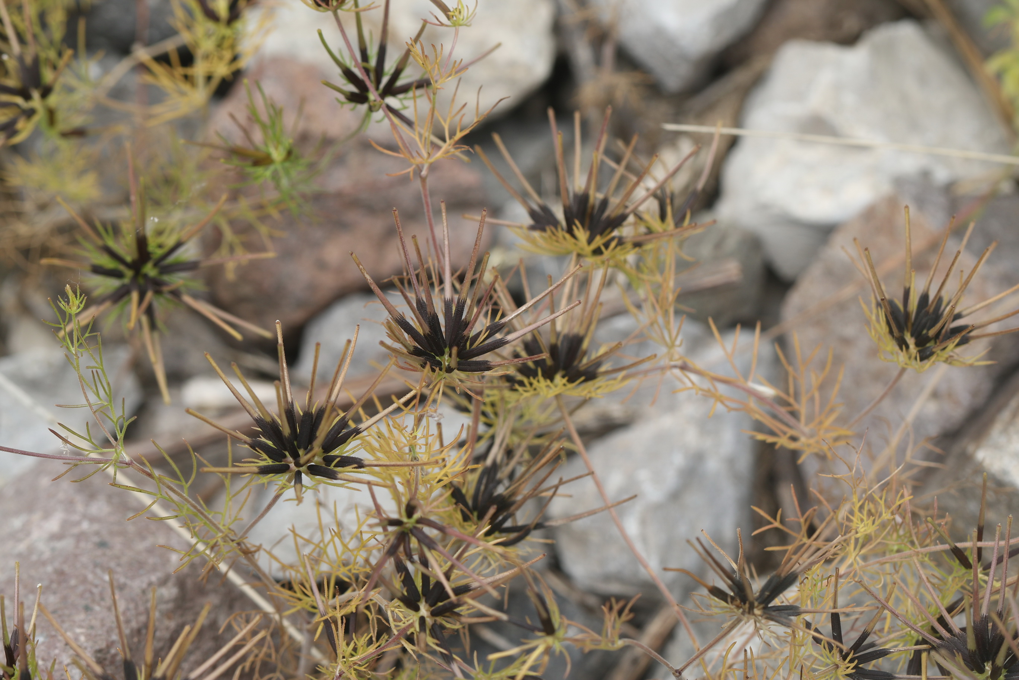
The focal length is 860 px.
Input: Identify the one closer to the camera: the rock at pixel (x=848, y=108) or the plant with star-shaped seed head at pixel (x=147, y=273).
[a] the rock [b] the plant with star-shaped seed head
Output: [b] the plant with star-shaped seed head
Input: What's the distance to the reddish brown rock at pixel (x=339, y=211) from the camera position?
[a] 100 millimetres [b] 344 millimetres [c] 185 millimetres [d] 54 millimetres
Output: [c] 185 millimetres
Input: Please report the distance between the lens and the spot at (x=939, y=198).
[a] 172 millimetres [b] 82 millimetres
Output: [a] 172 millimetres
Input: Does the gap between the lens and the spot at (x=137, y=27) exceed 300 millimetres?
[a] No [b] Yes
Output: [a] No
